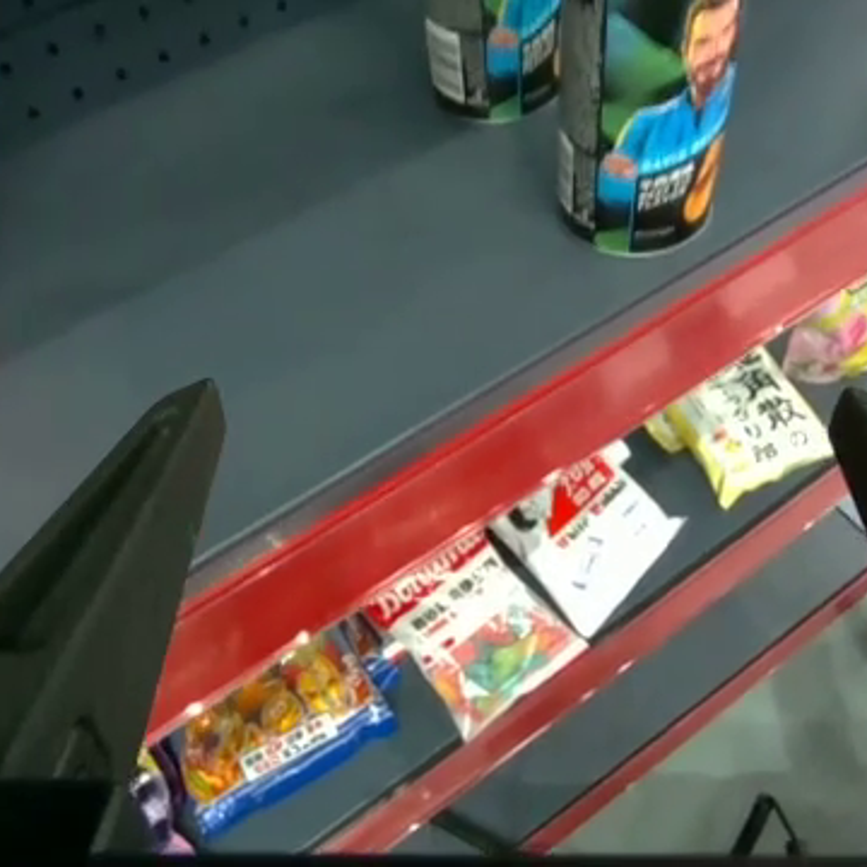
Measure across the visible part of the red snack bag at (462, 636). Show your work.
Actual span ≈ 10.7 cm
Edge pixels: (422, 669), (523, 588)
Span in the image = √((523 - 422)² + (669 - 588)²) = 129 px
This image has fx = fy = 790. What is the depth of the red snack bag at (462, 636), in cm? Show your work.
Distance = focal length · actual span / span in the image = 790 · 10.7 / 129 = 65.5 cm
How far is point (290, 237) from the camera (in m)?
0.362
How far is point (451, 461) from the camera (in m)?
0.294
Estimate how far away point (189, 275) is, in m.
0.356
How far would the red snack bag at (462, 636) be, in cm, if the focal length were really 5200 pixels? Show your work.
Distance = focal length · actual span / span in the image = 5200 · 10.7 / 129 = 431.3 cm
